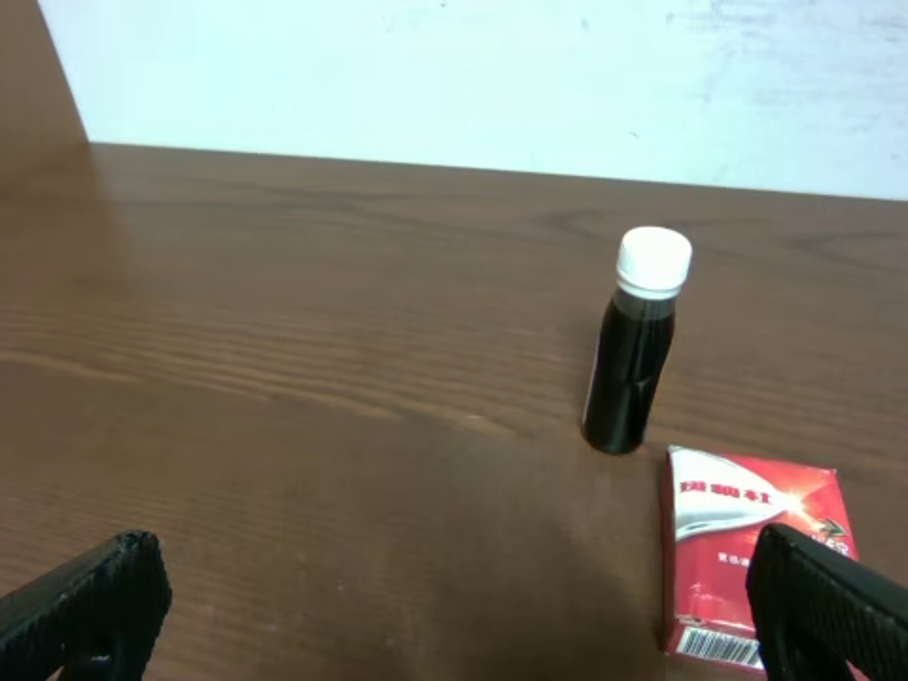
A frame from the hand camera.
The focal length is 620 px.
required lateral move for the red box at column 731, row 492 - Right
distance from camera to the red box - 254 mm
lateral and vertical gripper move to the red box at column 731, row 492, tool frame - 120 mm right, 96 mm down
